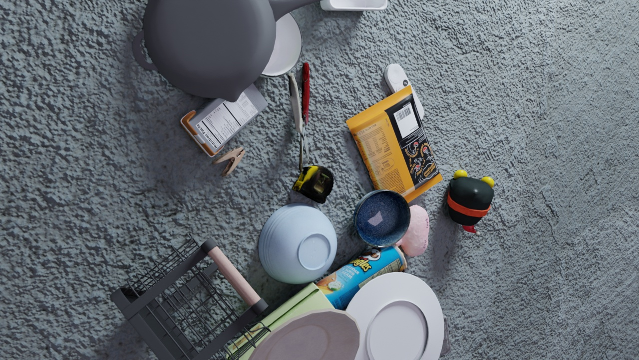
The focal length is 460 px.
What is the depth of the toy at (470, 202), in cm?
101.2
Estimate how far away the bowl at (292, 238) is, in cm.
81.6
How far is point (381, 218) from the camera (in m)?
0.867
